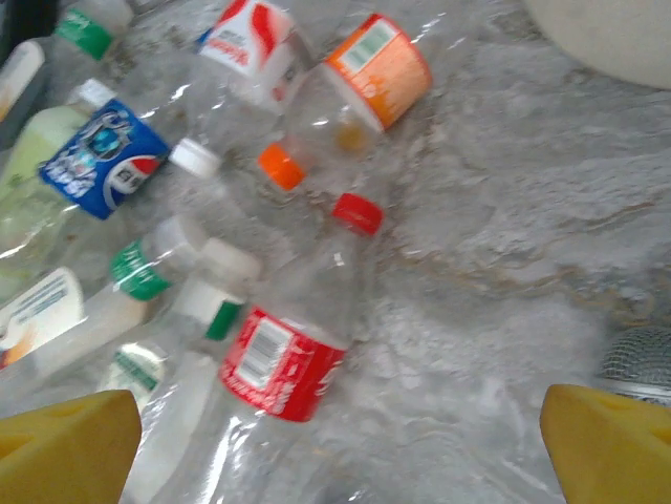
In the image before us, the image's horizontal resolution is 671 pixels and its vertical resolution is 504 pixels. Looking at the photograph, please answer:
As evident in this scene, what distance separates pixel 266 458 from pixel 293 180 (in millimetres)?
180

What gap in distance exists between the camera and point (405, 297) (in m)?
0.255

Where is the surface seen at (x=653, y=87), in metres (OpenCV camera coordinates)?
(0.179, -0.093, 0.230)

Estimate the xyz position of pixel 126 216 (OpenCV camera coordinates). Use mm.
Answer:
(-182, -31, 352)

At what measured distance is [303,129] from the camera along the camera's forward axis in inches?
10.34

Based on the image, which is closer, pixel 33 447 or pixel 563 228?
pixel 33 447

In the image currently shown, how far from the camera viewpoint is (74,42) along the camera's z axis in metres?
0.401

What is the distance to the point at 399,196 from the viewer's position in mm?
270

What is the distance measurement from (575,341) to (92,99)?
39.3 cm

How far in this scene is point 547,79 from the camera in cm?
25.1

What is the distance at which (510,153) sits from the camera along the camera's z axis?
250 millimetres

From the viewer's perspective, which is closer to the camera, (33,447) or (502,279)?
(33,447)

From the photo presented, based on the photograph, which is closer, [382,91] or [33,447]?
[33,447]

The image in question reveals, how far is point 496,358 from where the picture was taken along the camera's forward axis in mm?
230

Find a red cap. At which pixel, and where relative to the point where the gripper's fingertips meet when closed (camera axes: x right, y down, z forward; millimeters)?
(359,213), offset (12, -58, 143)

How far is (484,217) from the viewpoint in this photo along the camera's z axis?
24.8 cm

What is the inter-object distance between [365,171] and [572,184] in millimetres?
127

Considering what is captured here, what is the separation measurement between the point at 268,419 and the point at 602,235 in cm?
22.8
